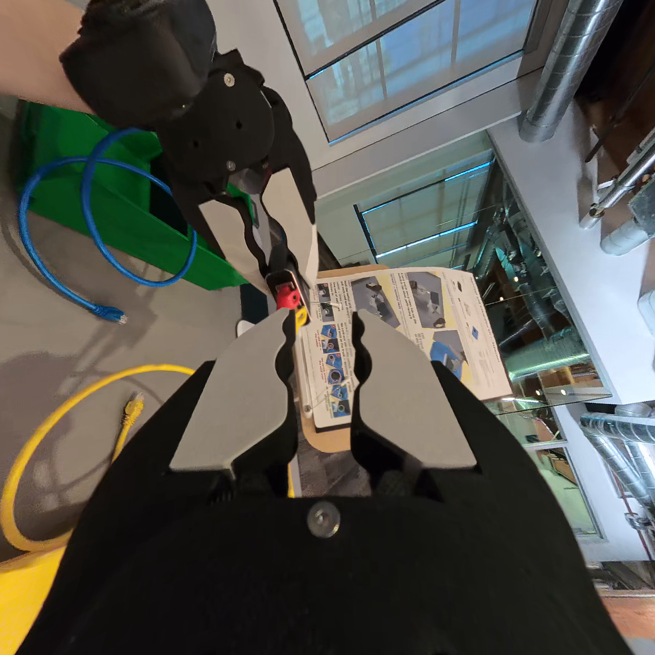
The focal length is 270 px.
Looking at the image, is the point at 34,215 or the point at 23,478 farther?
the point at 34,215

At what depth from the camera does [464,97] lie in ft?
9.585

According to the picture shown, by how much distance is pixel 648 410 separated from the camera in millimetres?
2460

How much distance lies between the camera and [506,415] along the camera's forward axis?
169.17 inches

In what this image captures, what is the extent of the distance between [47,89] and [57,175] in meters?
0.102

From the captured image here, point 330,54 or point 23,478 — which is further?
point 330,54

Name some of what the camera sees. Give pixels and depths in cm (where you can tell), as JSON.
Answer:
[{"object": "board", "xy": [418, 300], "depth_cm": 55.2}, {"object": "loose plug", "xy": [133, 407], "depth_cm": 32.1}, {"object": "switch", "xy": [283, 276], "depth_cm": 20.1}, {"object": "yellow cord", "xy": [71, 407]}, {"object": "red plug", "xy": [287, 297], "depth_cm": 19.2}, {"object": "green bin", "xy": [106, 205], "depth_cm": 28.9}]

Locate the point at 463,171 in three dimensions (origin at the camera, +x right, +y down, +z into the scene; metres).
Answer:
(1.989, -2.285, 4.031)

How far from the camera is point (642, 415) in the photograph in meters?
2.459

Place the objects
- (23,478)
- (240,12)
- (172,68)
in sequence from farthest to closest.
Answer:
1. (240,12)
2. (23,478)
3. (172,68)

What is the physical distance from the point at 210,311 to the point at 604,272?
10.449 ft

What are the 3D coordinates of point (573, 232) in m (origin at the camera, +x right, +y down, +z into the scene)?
(2.218, -0.854, 2.480)

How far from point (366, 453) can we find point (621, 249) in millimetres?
3304

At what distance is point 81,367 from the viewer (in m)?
0.295

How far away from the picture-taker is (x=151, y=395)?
36.2 cm

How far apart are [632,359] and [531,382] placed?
3222mm

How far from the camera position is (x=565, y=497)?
3357 mm

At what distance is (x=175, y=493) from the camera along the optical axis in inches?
2.28
